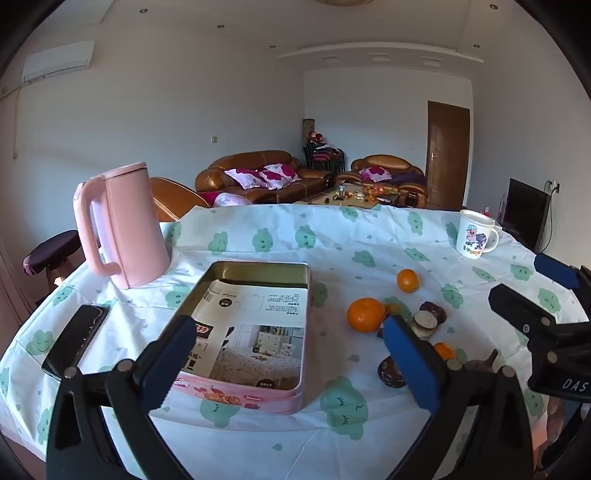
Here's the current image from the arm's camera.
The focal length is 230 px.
Estimate depth: the surface at column 154, row 161. Reply in plain English. Answer: The surface at column 154, row 161 sits about 2.02 m away.
Estimate depth: the surface at column 421, row 265. Reply in plain English. Answer: The surface at column 421, row 265 sits about 0.39 m away.
Estimate depth: the surface at column 181, row 132. Reply in plain English. Answer: The surface at column 181, row 132 sits about 2.19 m away.
Estimate depth: the surface at column 190, row 137. Reply in plain English. Answer: The surface at column 190, row 137 sits about 2.32 m away.
Estimate depth: the surface at column 115, row 193. Reply in plain English. Answer: The surface at column 115, row 193 sits about 0.28 m away.
Estimate depth: the surface at column 359, row 124. Reply in plain English. Answer: The surface at column 359, row 124 sits about 3.80 m away.
In this picture, how far from the camera is the surface at column 309, row 124? Reply in plain English. Answer: Depth: 4.27 m.
distance from the surface at column 181, row 132 to the surface at column 359, row 124? Reply in plain English. Answer: I get 3.31 m.
